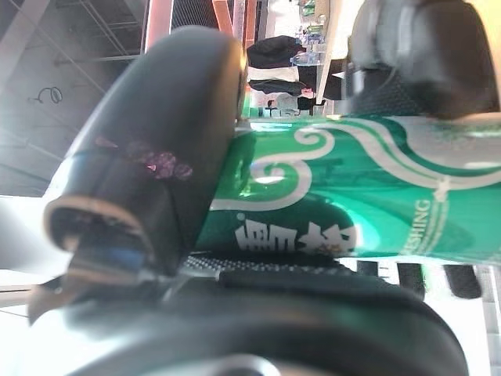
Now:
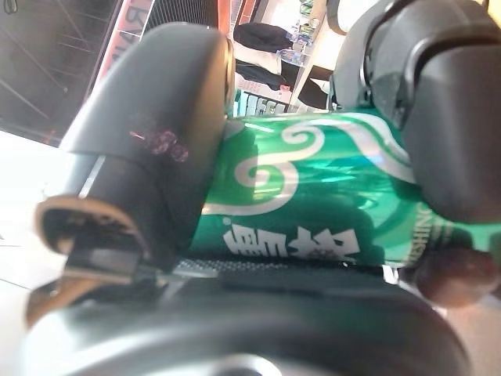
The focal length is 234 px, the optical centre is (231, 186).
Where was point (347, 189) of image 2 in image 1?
moved
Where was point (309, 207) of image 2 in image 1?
moved
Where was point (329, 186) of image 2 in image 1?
moved
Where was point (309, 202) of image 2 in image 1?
moved
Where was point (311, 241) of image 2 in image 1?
moved
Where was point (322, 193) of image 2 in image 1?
moved
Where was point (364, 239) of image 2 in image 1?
moved
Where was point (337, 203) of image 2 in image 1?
moved
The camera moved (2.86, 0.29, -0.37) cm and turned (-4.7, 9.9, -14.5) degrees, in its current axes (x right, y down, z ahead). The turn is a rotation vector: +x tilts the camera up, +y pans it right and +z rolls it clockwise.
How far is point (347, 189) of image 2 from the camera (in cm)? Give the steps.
In image 1: it moved, so can't triangulate
Depth by eye ≈ 6.4 cm
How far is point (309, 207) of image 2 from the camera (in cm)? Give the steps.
In image 1: it moved, so can't triangulate
Depth by eye ≈ 6.5 cm
